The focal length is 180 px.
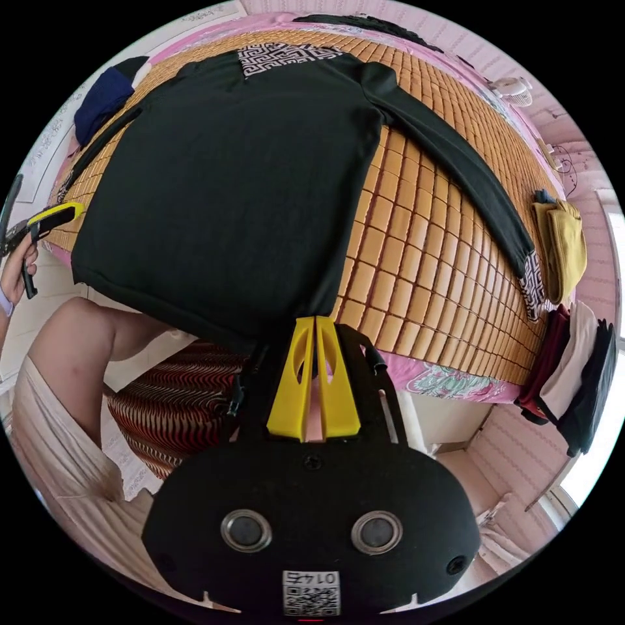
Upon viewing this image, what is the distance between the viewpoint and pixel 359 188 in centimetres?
15.5

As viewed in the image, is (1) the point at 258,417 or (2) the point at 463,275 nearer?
(1) the point at 258,417

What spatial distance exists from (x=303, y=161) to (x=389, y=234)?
12.0 cm

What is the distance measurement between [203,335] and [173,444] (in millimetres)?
214

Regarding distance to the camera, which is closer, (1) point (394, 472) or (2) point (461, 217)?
(1) point (394, 472)

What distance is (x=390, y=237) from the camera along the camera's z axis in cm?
17.2

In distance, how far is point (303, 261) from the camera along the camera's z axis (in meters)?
0.17

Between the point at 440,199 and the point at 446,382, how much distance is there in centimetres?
25.4

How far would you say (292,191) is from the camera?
155 mm

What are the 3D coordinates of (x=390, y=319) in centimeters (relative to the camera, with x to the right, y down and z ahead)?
(8.4, 0.1, 18.4)

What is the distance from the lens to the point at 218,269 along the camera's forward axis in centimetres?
16.3

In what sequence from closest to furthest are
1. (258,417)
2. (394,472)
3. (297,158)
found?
1. (394,472)
2. (258,417)
3. (297,158)

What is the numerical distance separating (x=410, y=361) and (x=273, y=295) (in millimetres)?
176

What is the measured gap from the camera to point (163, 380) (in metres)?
0.32

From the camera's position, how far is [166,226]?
0.488 ft

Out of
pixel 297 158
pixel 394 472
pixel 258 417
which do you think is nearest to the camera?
pixel 394 472

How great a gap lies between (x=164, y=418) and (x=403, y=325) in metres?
0.38

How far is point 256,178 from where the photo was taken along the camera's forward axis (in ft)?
0.49

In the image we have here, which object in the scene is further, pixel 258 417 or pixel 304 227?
pixel 304 227

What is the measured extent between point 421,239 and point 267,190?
0.571 feet

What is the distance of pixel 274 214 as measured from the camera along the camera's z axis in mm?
158

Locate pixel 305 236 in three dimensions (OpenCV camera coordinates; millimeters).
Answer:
(-7, -79, 163)

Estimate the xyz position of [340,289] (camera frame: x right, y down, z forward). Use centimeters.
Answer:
(2.7, -2.9, 17.6)
